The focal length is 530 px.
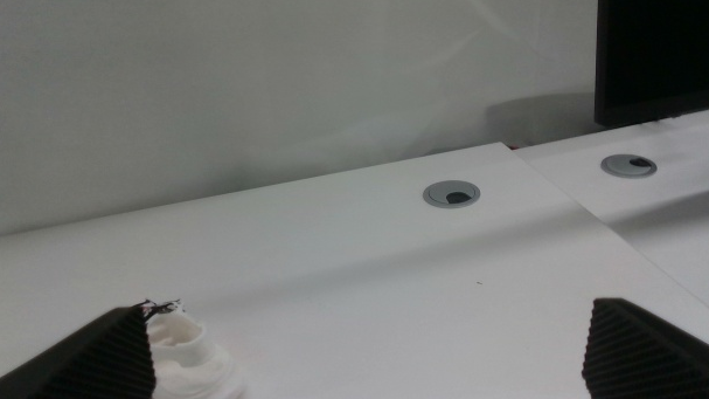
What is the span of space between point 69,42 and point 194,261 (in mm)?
232

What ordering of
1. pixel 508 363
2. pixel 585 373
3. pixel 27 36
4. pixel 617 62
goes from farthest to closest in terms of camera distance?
pixel 27 36 > pixel 617 62 > pixel 508 363 > pixel 585 373

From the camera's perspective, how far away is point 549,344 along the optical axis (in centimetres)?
35.1

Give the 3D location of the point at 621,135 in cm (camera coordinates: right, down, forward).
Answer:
(33.4, -8.0, 67.0)

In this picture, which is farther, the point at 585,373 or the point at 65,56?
the point at 65,56

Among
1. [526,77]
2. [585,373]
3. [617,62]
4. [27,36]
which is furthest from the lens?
[526,77]

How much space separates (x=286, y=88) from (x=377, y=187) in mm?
145

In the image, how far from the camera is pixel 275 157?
59.7 centimetres

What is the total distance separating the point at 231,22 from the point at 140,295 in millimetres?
272

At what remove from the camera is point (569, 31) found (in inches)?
25.40

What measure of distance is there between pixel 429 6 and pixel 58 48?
37.1cm

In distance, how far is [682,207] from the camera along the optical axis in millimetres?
502

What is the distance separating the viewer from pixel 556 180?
57.1 centimetres

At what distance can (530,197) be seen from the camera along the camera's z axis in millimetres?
529

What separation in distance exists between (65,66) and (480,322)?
43.2 centimetres

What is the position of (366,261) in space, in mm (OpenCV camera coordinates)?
(10, 53, 450)

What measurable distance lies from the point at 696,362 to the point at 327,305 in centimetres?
32.8

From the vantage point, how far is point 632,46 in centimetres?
42.2

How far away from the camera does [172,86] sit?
0.529 meters

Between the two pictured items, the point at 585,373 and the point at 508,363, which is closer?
the point at 585,373

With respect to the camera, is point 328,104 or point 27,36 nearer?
point 27,36

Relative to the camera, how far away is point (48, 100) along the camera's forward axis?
500 mm

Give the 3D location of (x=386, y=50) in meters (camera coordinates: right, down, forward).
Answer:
(0.035, -0.163, 0.582)
